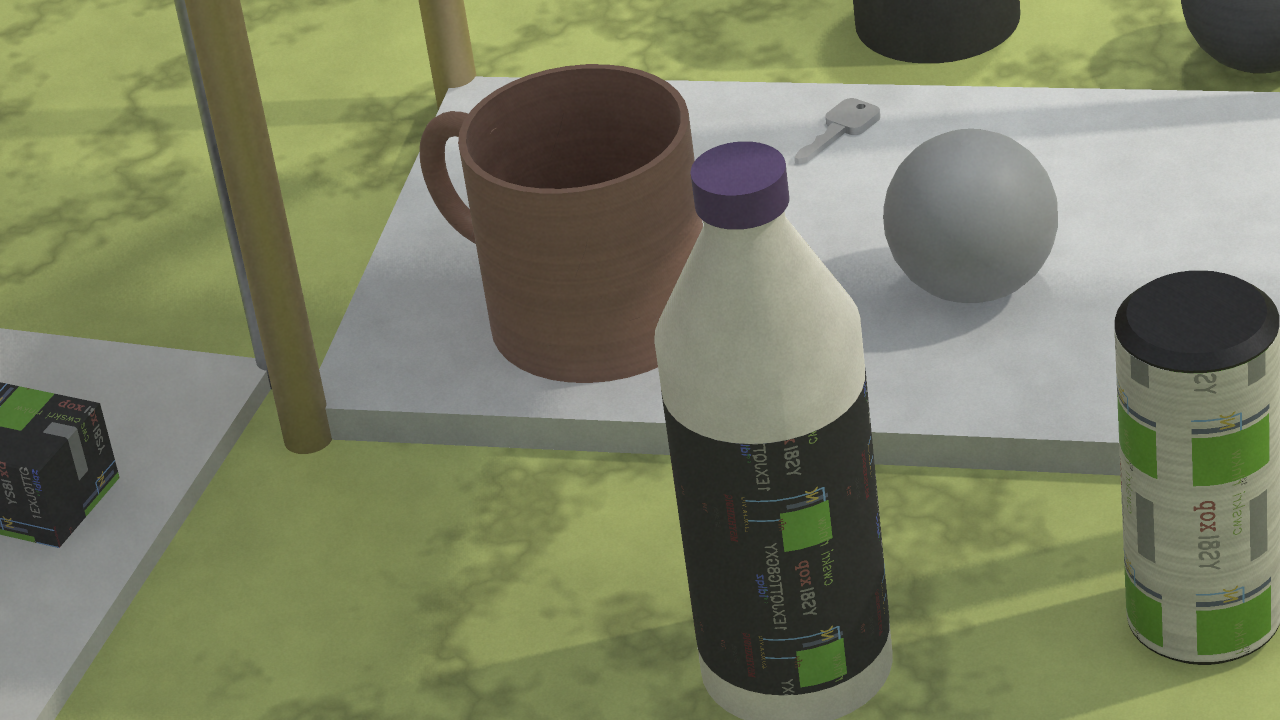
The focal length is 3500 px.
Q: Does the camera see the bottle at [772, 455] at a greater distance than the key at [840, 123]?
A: No.
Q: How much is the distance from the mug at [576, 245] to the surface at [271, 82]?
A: 0.3 metres.
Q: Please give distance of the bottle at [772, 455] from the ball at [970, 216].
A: 0.2 metres.
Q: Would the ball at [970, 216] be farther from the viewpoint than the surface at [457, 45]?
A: No.
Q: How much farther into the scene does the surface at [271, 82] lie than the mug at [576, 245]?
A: 0.3 metres.
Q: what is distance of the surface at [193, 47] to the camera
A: 1.3 metres.
